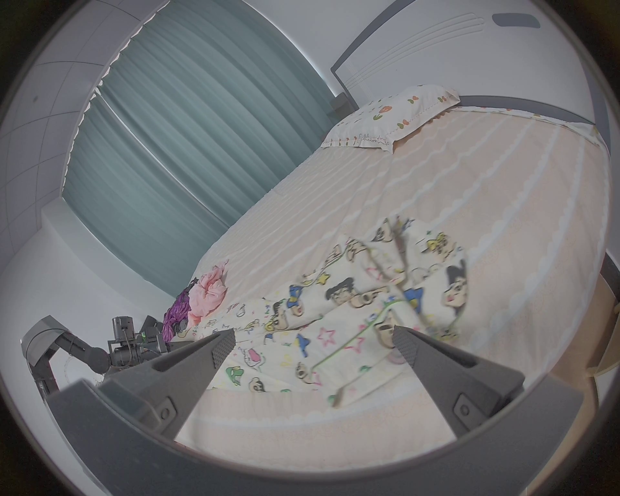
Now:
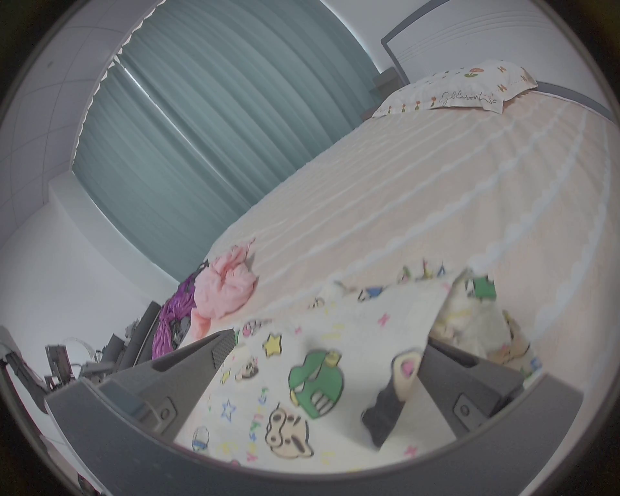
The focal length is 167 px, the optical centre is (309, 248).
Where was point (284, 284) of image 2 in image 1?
[238, 291]
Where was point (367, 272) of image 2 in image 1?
[266, 284]
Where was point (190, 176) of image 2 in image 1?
[174, 202]
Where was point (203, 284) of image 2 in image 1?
[194, 294]
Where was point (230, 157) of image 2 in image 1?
[208, 184]
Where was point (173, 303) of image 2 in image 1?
[173, 310]
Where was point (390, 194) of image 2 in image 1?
[291, 237]
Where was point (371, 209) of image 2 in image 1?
[280, 246]
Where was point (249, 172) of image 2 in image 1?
[225, 196]
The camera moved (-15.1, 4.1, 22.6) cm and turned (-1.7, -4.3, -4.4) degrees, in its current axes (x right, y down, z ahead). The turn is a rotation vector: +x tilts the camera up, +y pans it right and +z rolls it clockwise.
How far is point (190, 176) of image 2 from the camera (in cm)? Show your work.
Same point in image 1: (174, 202)
Lens distortion: too large to triangulate
Depth by eye ≈ 127.6 cm
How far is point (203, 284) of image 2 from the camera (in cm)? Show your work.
Same point in image 1: (194, 294)
Lens distortion: too large to triangulate
Depth by eye ≈ 34.7 cm
